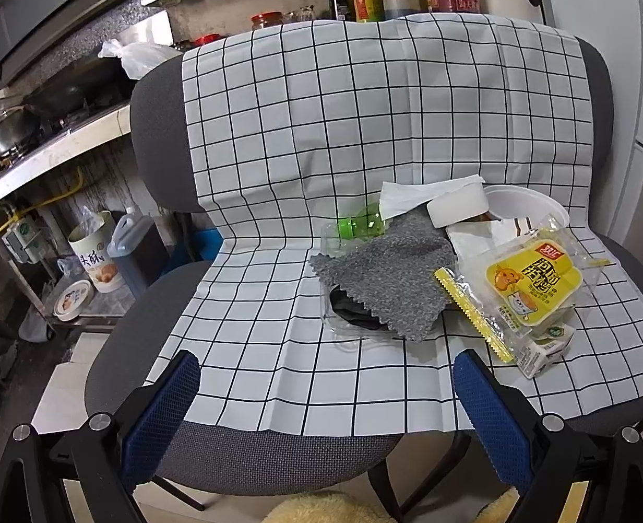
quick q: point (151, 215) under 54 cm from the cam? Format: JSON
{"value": false}
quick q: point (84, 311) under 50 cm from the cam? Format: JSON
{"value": false}
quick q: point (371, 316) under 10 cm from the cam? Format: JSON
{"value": false}
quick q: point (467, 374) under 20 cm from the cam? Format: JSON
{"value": true}
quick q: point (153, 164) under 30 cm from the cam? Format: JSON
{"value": false}
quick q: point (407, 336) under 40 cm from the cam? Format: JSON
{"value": true}
